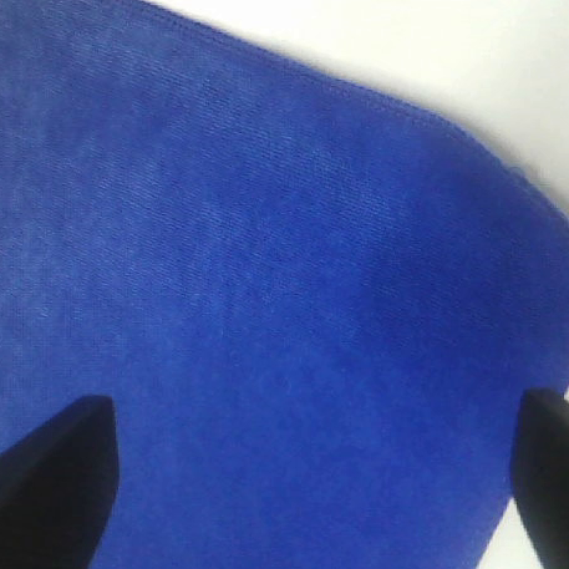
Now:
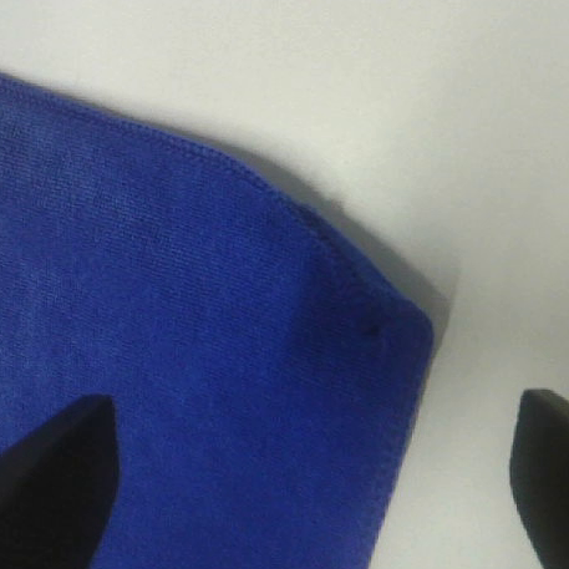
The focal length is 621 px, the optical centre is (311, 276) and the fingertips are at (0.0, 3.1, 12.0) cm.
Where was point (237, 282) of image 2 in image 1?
[422, 233]
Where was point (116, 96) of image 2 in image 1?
[322, 56]
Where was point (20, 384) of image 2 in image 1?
[186, 312]
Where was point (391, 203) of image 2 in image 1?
out of view
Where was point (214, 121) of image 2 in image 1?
[426, 89]
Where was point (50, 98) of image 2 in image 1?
[261, 52]
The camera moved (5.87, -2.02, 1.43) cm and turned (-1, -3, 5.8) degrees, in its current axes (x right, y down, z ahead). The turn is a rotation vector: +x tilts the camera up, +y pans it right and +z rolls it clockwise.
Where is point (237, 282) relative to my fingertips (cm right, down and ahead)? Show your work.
Same point in image 1: (422, 233)
Lens distortion: small
Corrected for the turn = (422, 233) rotated by (1, 3, -5.8) degrees = (450, 209)
Shift in x = 450 - 237 = 213 px
Pixels from centre = 450 - 311 = 139 px
Depth = (focal length · move right - pixels from centre · move ahead) / shift = (621 · 5.87 - 139 · 1.43) / 213 = (3645.27 - 198.77) / 213 = 3446.5 / 213 = 16.2 cm
Right of the camera = (x - centre x) · depth / focal length = (237 - 311) · 16.2 / 621 = -1.9 cm
Down from the camera = (y - centre y) · depth / focal length = (282 - 276) · 16.2 / 621 = 0.2 cm
From the fingertips = (right, down, depth) - fingertips = (-1.9, 0.2, 16.2) - (0.0, 3.1, 12.0) = (-1.9, -2.9, 4.2) cm
Is that point where the fingertips would close? no
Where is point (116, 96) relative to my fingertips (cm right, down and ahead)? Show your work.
Same point in image 1: (322, 56)
Lens distortion: small
Corrected for the turn = (322, 56) rotated by (1, 3, -5.8) degrees = (332, 42)
Shift in x = 332 - 116 = 216 px
Pixels from centre = 332 - 311 = 21 px
Depth = (focal length · move right - pixels from centre · move ahead) / shift = (621 · 5.87 - 21 · 1.43) / 216 = (3645.27 - 30.03) / 216 = 3615.24 / 216 = 16.7 cm
Right of the camera = (x - centre x) · depth / focal length = (116 - 311) · 16.7 / 621 = -5.2 cm
Down from the camera = (y - centre y) · depth / focal length = (96 - 276) · 16.7 / 621 = -4.8 cm
From the fingertips = (right, down, depth) - fingertips = (-5.2, -4.8, 16.7) - (0.0, 3.1, 12.0) = (-5.2, -7.9, 4.7) cm
Is that point where the fingertips would close? no
